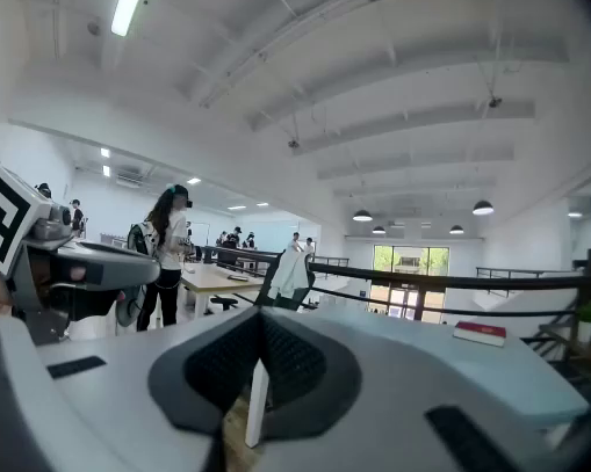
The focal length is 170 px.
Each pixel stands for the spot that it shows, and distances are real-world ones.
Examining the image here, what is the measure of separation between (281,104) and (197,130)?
1.565 m

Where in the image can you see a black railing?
(482, 274)

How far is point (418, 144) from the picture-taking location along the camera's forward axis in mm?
3448

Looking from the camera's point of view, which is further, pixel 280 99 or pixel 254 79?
pixel 280 99

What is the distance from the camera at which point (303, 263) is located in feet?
4.644

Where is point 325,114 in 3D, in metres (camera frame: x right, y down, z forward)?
(0.662, -2.354, 2.991)

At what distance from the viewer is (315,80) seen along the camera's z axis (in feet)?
7.191

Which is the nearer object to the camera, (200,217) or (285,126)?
(285,126)

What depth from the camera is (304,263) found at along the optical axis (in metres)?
1.414

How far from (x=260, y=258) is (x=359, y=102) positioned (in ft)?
10.362

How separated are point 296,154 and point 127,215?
5.263 meters

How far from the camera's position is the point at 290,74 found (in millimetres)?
2066

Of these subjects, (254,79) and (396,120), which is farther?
(396,120)

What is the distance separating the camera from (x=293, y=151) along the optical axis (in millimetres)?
4110

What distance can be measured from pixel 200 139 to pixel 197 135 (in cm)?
8.8

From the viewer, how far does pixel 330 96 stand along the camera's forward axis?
2.295 metres

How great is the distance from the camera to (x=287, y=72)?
201.8cm

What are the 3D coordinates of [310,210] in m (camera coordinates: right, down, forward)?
(0.434, -0.720, 4.956)
